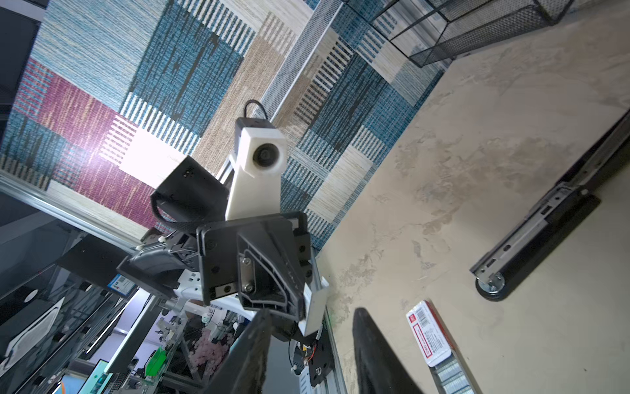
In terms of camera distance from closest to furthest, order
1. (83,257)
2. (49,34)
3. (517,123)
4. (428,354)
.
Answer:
(428,354), (517,123), (49,34), (83,257)

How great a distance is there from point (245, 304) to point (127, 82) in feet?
2.397

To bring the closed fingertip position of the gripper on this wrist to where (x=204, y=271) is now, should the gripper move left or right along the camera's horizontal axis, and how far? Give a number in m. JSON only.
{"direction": "left", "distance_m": 0.087}

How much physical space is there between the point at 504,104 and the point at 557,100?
84mm

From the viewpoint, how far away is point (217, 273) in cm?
18.7

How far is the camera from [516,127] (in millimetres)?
363

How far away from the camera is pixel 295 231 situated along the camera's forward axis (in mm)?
228

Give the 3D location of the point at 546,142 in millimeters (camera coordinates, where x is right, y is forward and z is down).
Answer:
(331, 311, -68)

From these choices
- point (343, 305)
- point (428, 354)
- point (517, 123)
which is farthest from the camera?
point (343, 305)

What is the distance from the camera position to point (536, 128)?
1.092 feet

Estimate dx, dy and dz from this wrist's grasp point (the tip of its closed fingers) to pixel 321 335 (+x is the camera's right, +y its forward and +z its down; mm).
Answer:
(23, 417, 254)

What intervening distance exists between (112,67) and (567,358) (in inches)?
38.72

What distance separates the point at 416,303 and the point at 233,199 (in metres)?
0.332

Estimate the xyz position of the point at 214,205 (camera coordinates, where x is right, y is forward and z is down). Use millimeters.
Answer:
(-107, 245, 12)

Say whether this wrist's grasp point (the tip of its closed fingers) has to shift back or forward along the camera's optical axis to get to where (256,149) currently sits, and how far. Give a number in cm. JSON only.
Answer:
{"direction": "forward", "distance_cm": 7.7}

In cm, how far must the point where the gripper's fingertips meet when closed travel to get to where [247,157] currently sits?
11.6

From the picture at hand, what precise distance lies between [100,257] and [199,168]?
854 mm

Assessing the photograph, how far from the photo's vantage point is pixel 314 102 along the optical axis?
69.2cm

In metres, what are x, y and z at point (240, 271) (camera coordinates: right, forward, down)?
(-0.058, 0.180, 0.058)

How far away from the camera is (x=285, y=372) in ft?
1.845

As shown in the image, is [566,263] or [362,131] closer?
[566,263]

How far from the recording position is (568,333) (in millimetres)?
211

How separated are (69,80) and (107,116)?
0.362 ft

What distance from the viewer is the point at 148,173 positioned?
68.9 centimetres

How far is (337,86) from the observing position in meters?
0.687

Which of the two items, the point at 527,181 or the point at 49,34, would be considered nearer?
the point at 527,181

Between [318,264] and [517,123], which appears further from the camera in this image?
[318,264]
